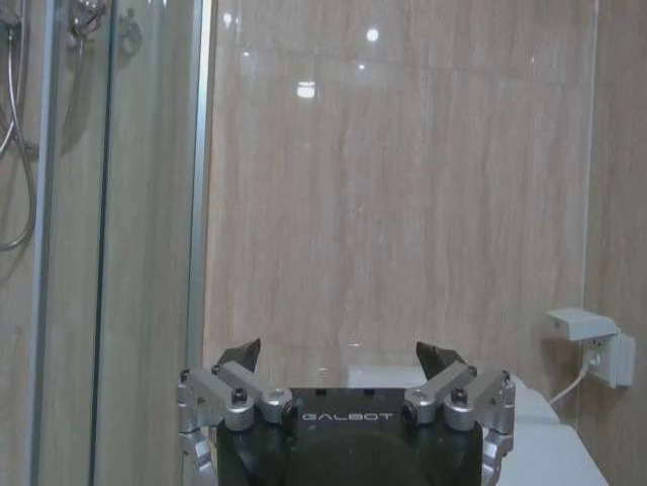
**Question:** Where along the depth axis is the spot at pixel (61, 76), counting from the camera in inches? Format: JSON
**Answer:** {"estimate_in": 16.9}

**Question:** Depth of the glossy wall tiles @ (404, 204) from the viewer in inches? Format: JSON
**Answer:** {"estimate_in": 34.9}

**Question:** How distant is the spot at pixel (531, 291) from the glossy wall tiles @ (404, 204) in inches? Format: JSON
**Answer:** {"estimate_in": 15.7}

